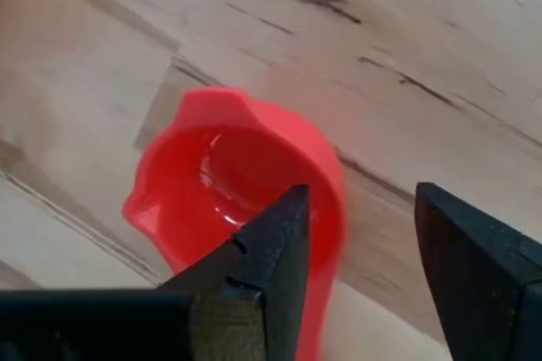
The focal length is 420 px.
The Euclidean distance from the gripper fingertips to the red cup at (216, 173) is 6 cm.
